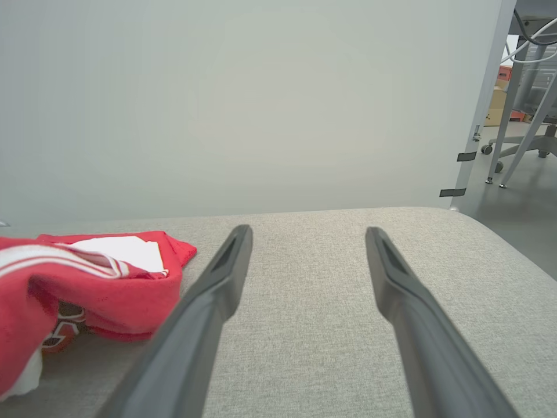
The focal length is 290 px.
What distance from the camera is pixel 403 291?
0.245ft

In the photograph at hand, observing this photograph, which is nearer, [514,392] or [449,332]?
[449,332]

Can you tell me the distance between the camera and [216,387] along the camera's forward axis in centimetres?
21.5

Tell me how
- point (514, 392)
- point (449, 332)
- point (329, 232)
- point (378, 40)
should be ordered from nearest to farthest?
point (449, 332) → point (514, 392) → point (329, 232) → point (378, 40)

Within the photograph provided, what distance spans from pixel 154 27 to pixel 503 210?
147.2 centimetres

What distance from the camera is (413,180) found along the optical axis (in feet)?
2.20

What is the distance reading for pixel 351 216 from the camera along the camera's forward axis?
1.492 ft

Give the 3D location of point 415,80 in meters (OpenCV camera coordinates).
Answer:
(0.282, -0.264, 0.563)

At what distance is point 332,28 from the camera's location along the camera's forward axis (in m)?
0.53

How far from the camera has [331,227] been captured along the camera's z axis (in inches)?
16.52

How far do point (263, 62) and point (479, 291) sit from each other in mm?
523

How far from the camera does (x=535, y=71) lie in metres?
1.25

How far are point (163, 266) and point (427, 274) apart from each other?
291mm

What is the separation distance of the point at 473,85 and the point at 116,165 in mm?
805

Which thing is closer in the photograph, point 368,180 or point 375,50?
point 375,50

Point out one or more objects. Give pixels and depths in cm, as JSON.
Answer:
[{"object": "pale wall panel", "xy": [219, 105], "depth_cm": 60.0}, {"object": "garment", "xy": [43, 278], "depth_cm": 18.5}]

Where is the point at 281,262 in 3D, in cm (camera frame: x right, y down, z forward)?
(0.4, 6.4, 34.3)

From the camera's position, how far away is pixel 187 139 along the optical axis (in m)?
0.64
